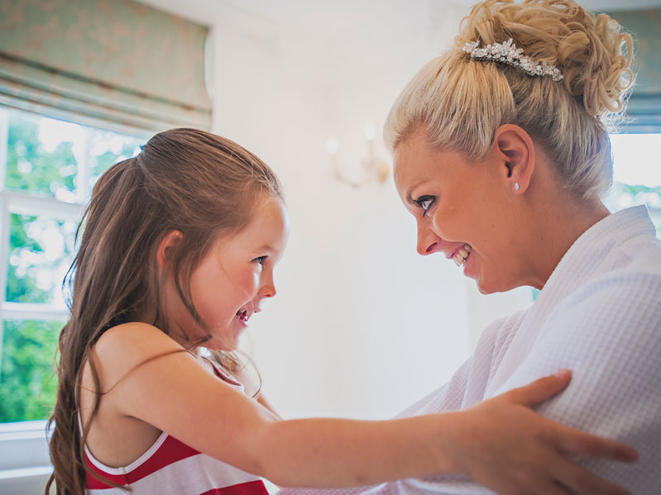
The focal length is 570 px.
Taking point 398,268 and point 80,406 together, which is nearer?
point 80,406

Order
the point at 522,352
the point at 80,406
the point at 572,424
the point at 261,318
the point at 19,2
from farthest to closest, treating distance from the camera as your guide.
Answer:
the point at 261,318 → the point at 19,2 → the point at 80,406 → the point at 522,352 → the point at 572,424

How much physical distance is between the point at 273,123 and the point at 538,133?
2774 mm

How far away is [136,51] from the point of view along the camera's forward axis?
314 centimetres

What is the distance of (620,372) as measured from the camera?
65 cm

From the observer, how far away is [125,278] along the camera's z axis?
1.21 meters

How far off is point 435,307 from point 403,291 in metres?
0.26

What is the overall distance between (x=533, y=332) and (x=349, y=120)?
10.5 feet

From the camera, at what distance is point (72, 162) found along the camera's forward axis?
9.92ft

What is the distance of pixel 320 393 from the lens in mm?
3710

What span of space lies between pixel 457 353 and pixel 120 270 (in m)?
2.39

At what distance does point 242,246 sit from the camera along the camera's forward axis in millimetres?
1281

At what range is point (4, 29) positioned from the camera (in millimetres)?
2666

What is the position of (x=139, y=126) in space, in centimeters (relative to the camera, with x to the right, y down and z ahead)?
(-103, -65, 310)

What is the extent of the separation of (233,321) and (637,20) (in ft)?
10.2

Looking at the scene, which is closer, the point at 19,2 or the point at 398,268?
the point at 19,2

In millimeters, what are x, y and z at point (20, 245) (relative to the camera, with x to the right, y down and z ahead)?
(-1499, -8, 2793)

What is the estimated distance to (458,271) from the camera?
324cm

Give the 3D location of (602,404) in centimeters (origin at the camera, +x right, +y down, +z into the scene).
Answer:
(31, 18, 65)

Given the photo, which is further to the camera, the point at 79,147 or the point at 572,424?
the point at 79,147

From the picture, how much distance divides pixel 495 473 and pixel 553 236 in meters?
0.59

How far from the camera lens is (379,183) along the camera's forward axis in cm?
373

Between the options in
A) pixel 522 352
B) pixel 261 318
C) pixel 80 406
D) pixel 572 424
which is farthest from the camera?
pixel 261 318
